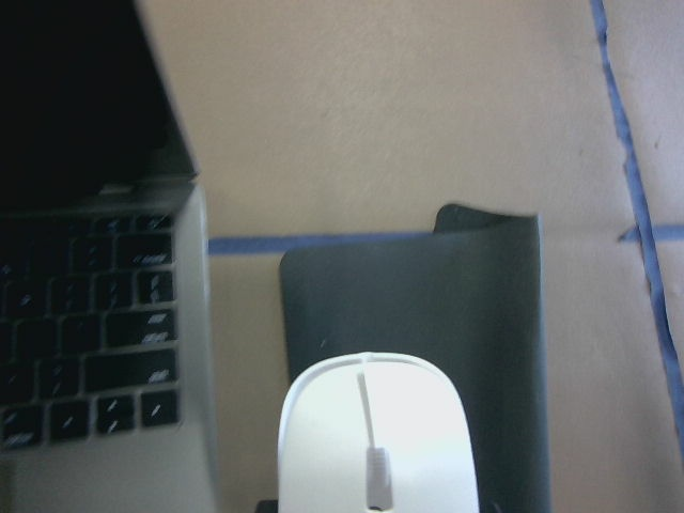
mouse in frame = yes
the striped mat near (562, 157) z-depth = striped mat not found
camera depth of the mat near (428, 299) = 0.26 m
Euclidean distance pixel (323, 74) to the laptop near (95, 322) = 0.18 m
